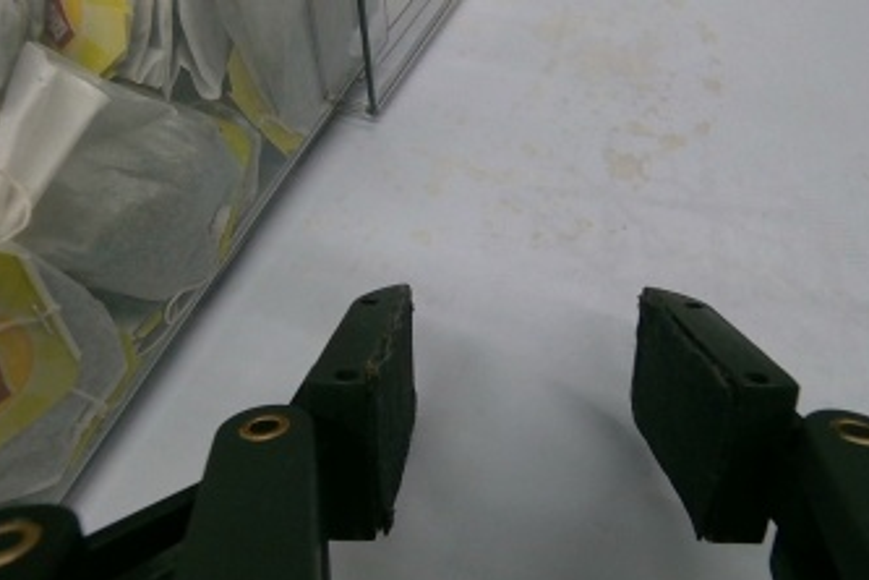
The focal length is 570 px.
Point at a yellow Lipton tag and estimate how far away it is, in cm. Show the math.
Location: (87, 32)
Edges: (45, 37), (129, 37)
Apparent size = 129 − 45 = 84 px
Real size ≈ 1.3 cm
Distance from the camera = focal length × real size ÷ apparent size = 570 × 1.3 ÷ 84 = 8.8 cm
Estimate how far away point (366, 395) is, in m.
0.069
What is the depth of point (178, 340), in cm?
12.1
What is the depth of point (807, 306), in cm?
13.4
